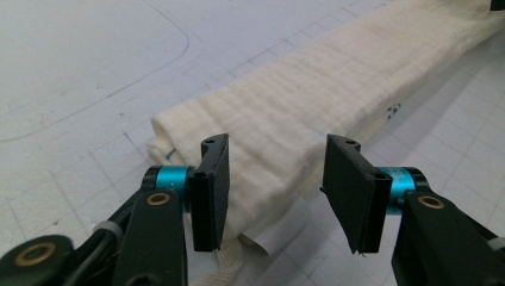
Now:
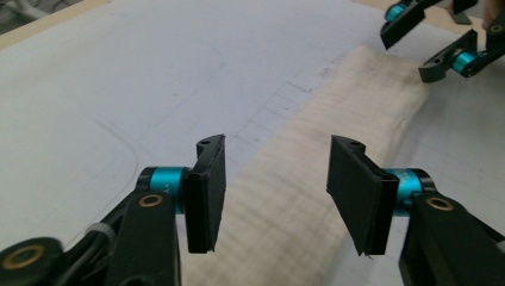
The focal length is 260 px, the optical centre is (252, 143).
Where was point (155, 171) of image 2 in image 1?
on the gripper
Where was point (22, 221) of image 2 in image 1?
[80, 67]
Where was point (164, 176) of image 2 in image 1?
on the gripper
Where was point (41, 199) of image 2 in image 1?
[98, 55]
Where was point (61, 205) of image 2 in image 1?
[115, 62]
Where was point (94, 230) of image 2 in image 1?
on the gripper
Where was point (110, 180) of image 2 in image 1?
[161, 52]
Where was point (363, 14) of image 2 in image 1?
out of view
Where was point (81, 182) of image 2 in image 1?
[135, 49]
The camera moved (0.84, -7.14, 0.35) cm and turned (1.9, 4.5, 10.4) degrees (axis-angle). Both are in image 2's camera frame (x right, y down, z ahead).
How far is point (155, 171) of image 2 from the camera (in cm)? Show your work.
Same point in image 1: it moves with the camera, so can't triangulate
Depth ~ 8.1 cm
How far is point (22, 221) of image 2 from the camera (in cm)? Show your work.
Same point in image 1: (80, 67)
Lens distortion: small
With the camera's turn undone = (80, 67) rotated by (-1.9, -4.5, -10.4) degrees = (39, 108)
Parallax in y = 108 - 221 = -113 px
Pixels from centre = 108 - 143 = -35 px
Depth = (focal length * move down - pixels from centre * move ahead) / parallax = (260 * (-7.14) - (-35) * 0.35) / (-113) = (-1856.4 - (-12.25)) / (-113) = -1844.15 / (-113) = 16.3 cm
